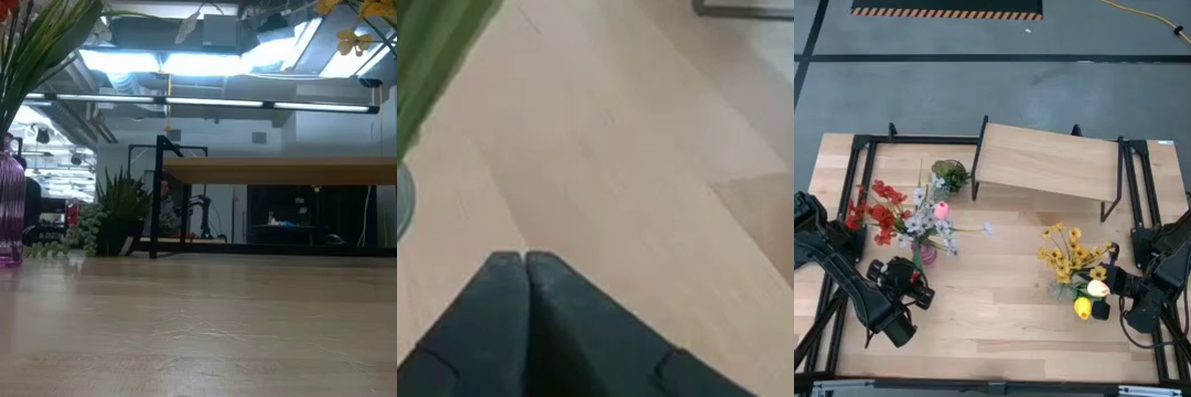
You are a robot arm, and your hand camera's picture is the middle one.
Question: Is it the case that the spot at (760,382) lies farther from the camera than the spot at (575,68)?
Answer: Nope

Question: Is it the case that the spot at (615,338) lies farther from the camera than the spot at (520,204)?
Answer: Nope

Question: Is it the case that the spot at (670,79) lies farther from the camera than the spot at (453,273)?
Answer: Yep

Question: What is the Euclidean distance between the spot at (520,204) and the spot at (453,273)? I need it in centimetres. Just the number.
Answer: 4.7

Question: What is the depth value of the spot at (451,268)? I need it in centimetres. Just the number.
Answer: 26.5

